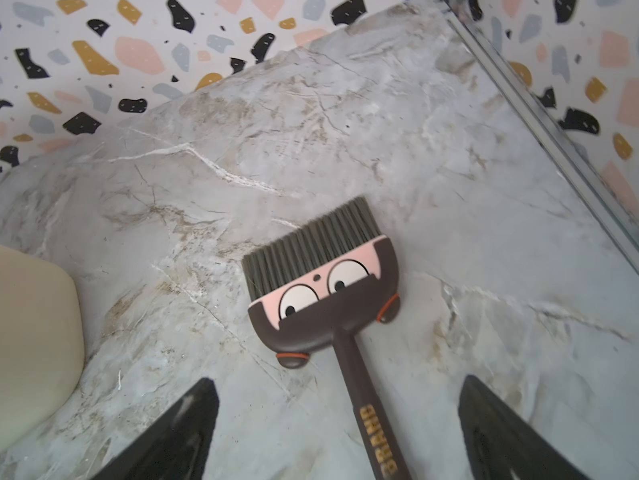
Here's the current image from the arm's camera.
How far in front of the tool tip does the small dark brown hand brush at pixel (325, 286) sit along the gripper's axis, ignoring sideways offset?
Looks like 0.145 metres.
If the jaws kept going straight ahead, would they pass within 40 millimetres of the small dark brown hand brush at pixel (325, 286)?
No.
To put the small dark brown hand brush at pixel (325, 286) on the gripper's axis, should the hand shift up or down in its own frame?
Move down.
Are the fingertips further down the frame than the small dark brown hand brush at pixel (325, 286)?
Yes.
